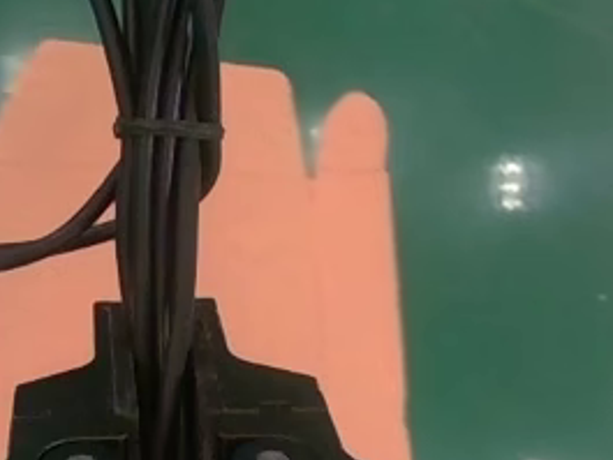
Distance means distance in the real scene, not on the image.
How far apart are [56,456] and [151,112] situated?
48 millimetres

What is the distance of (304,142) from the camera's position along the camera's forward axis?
1.620ft

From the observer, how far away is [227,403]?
0.422 ft

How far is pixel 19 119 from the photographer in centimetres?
38.0

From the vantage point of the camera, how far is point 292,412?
5.02 inches

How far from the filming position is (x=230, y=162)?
0.453m

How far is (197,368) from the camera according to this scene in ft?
0.451

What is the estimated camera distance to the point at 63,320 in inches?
14.84

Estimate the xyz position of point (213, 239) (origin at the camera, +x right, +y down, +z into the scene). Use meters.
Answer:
(-0.041, 0.004, 0.437)

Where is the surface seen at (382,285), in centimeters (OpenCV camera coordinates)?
(3.5, 2.8, 51.6)

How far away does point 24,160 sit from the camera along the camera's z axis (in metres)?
0.378

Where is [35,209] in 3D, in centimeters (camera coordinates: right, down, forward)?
(-10.3, -0.9, 37.8)

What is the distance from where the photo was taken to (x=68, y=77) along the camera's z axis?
1.308ft
